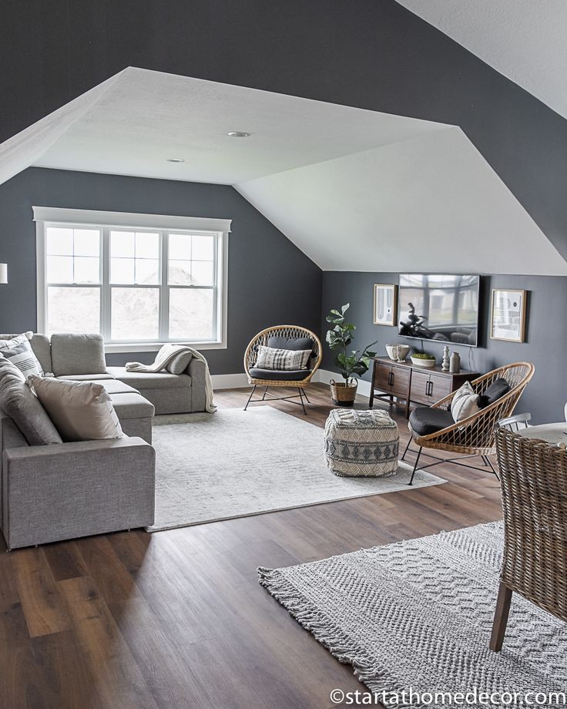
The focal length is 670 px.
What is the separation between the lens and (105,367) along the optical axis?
686 centimetres

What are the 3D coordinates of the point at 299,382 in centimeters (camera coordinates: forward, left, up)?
(700, -17, -29)

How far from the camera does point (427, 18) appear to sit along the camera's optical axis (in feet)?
13.9

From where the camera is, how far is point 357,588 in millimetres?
3092

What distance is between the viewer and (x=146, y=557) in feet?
11.1

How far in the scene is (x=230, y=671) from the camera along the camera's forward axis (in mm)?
2445

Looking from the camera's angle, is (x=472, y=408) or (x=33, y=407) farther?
(x=472, y=408)

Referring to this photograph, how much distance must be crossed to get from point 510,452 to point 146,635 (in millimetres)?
1586

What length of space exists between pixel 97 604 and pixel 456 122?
3660mm

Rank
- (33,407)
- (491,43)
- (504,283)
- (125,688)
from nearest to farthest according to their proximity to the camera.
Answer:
1. (125,688)
2. (33,407)
3. (491,43)
4. (504,283)

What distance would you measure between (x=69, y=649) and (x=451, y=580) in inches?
68.4

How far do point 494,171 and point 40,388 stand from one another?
3.41 meters

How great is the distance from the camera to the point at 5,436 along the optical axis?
354 centimetres

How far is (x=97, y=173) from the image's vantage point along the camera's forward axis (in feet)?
24.1

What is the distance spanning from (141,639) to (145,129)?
365 cm

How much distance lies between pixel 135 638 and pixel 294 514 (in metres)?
1.56

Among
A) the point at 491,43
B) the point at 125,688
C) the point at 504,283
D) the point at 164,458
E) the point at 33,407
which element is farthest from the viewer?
the point at 504,283

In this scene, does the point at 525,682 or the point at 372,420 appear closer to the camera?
the point at 525,682

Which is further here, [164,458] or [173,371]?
[173,371]

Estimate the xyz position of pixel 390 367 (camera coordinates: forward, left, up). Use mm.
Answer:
(7023, -1122, -142)

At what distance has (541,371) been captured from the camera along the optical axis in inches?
229

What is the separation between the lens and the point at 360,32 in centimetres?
400

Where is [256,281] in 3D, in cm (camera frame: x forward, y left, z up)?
(845, 34, 92)
